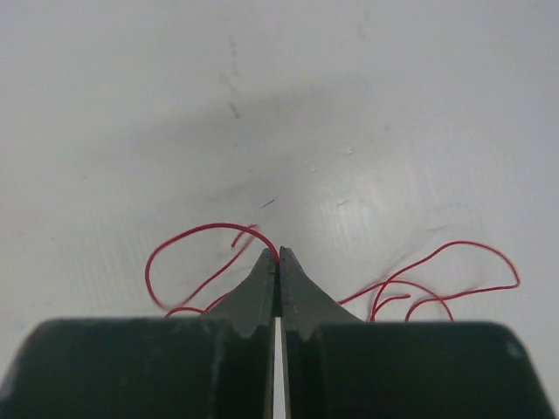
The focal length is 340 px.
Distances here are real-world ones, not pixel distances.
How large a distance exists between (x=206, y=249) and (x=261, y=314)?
0.174m

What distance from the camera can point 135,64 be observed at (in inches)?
9.32

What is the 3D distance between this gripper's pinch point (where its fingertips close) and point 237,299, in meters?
0.061

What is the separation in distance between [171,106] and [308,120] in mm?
97

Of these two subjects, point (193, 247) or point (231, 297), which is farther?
point (193, 247)

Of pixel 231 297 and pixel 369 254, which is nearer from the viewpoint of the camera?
pixel 231 297

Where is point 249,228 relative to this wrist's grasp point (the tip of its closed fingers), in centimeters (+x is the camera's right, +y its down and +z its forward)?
(-2.1, -0.8, 9.4)

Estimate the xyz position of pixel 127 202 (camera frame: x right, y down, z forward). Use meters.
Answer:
(-0.110, -0.008, 0.244)

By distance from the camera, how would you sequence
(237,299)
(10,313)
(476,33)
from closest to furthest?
(237,299) < (476,33) < (10,313)

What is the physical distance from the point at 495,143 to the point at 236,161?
18.1 centimetres

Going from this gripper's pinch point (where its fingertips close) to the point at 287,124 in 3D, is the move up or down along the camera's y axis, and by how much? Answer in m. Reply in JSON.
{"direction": "up", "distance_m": 0.080}

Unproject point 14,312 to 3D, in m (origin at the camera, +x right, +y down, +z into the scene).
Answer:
(-0.199, 0.074, 0.252)

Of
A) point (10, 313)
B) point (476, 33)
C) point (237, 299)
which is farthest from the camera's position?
point (10, 313)

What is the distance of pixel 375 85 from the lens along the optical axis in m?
0.234

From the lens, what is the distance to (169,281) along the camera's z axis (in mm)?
247

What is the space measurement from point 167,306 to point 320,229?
0.411ft

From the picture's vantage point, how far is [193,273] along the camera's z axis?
0.246 m

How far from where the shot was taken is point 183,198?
0.796ft

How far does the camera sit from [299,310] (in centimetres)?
8.1

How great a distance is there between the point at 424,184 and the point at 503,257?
77mm

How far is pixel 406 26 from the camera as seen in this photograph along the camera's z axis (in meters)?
0.230

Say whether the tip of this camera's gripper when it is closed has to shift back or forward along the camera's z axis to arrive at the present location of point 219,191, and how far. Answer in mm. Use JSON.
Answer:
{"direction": "forward", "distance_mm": 92}

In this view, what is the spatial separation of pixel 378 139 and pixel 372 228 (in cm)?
6.2

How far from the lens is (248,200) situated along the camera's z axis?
24.2cm

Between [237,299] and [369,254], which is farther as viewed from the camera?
[369,254]

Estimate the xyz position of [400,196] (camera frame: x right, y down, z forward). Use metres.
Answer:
(0.084, -0.012, 0.239)

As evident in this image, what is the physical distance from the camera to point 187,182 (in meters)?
0.242
